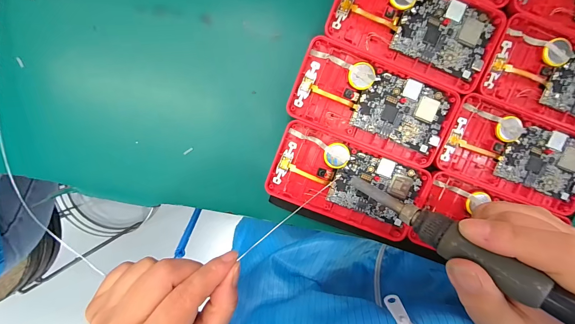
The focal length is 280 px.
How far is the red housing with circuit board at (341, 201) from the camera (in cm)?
22.2
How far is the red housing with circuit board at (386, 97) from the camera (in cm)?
21.1
